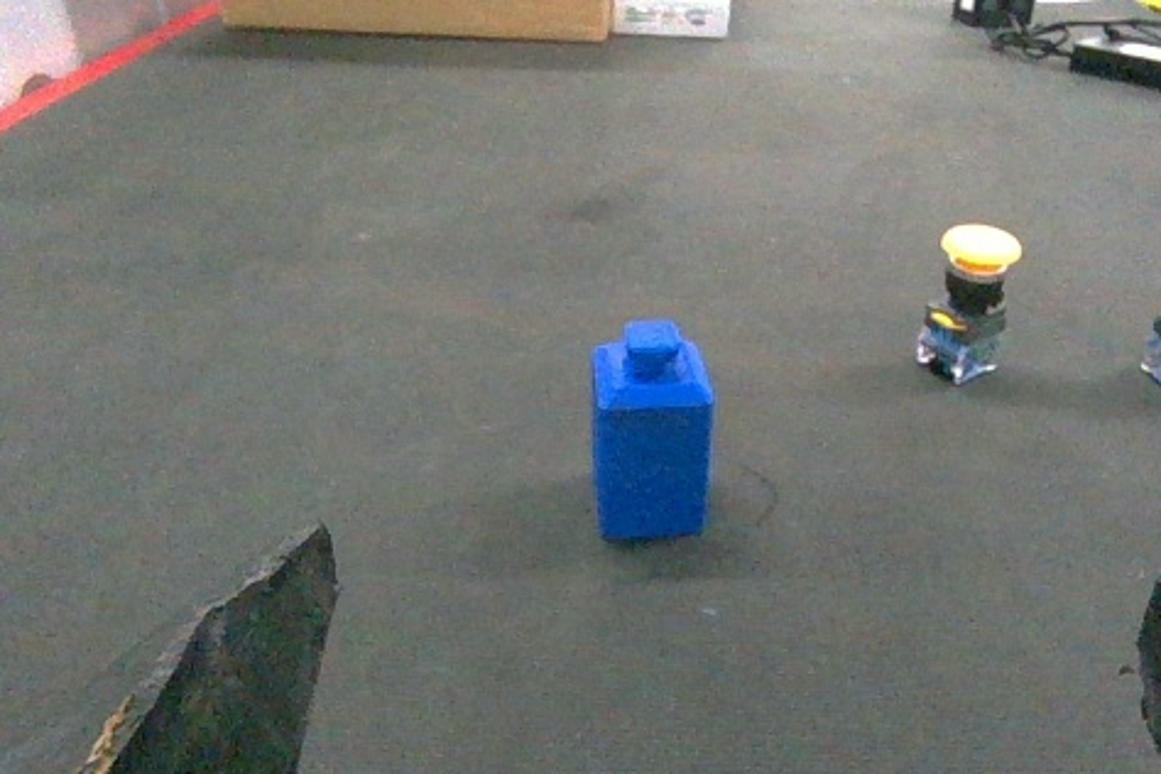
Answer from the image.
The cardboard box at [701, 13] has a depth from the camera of 118.0 cm.
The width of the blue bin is 4.7 cm.
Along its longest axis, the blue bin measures 9.2 cm.
